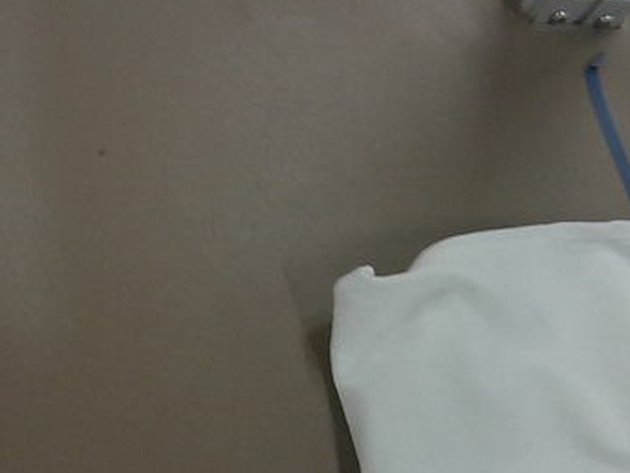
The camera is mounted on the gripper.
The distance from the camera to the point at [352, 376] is 35 cm.
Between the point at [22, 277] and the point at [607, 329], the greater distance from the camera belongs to the point at [607, 329].
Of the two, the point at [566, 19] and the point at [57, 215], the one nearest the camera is the point at [57, 215].
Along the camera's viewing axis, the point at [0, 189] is 34 cm out.
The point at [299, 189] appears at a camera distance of 39 cm.
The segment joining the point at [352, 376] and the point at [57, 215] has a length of 14 cm.
